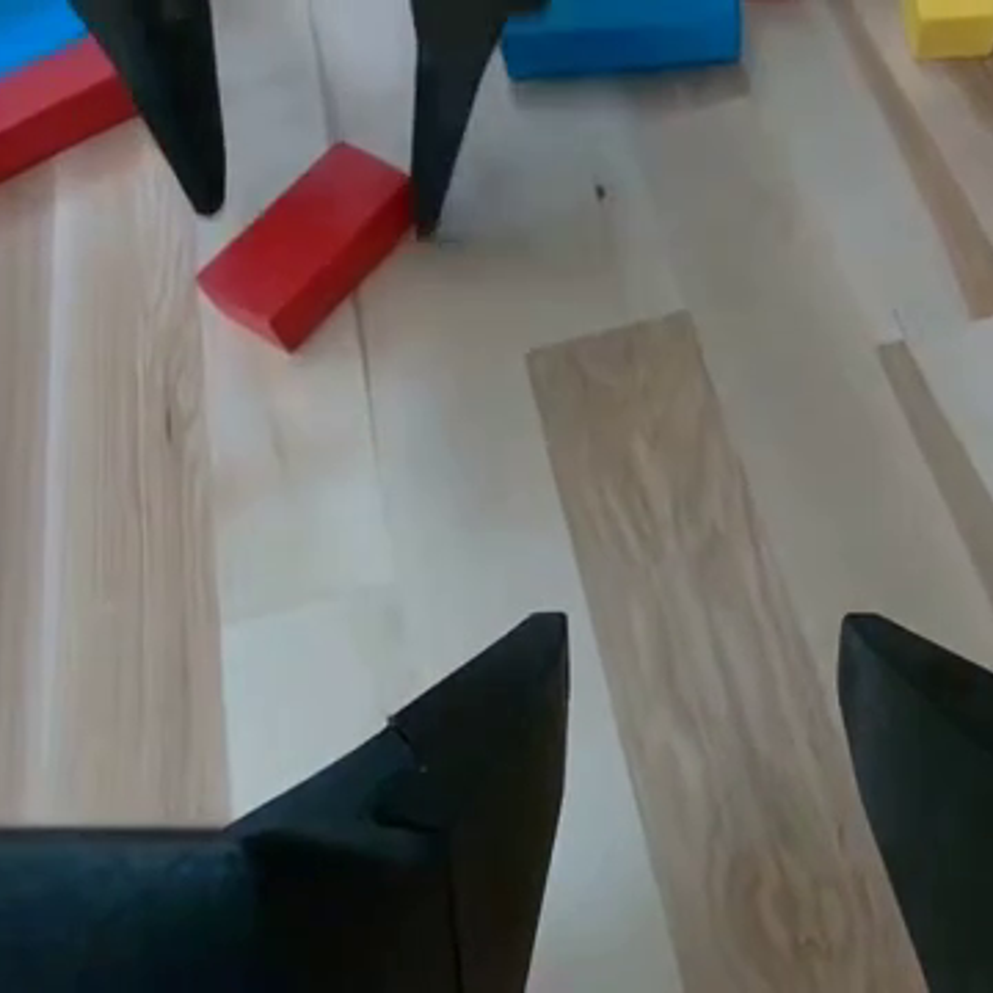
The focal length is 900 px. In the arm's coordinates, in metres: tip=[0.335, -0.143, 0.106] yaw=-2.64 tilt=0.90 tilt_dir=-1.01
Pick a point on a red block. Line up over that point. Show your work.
Red block: at (326, 233)
Spot straight below the gripper: (711, 825)
Gap right in the picture ≈ -0.097 m
Gap up in the picture ≈ 0.151 m
Picture right, in the arm's axes = (cos(yaw), sin(yaw)) = (cos(-2.64), sin(-2.64)) = (-0.877, -0.481)
Picture up, in the arm's axes = (-sin(yaw), cos(yaw)) = (0.481, -0.877)
Move = gap right × picture right + gap up × picture up = -0.097 × (-0.877, -0.481) + 0.151 × (0.481, -0.877) = (0.158, -0.086) m
Target = tip + move = (0.335, -0.143) + (0.158, -0.086) = (0.493, -0.229) m
Distance to move = √(0.158² + (-0.086)²) = 0.180 m
Already lined up (within 0.02 m)? 0.180 ≥ 0.02, so no
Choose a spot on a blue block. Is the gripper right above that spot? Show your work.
Blue block: at (558, 45)
Spot straight below the gripper: (711, 825)
Gap right in the picture ≈ -0.035 m
Gap up in the picture ≈ 0.225 m
Picture right, in the arm's axes = (cos(yaw), sin(yaw)) = (cos(-2.64), sin(-2.64)) = (-0.877, -0.481)
Picture up, in the arm's axes = (-sin(yaw), cos(yaw)) = (0.481, -0.877)
Move = gap right × picture right + gap up × picture up = -0.035 × (-0.877, -0.481) + 0.225 × (0.481, -0.877) = (0.139, -0.180) m
Target = tip + move = (0.335, -0.143) + (0.139, -0.180) = (0.474, -0.323) m
Distance to move = √(0.139² + (-0.180)²) = 0.227 m
Lined up (within 0.02 m)? 0.227 ≥ 0.02, so no
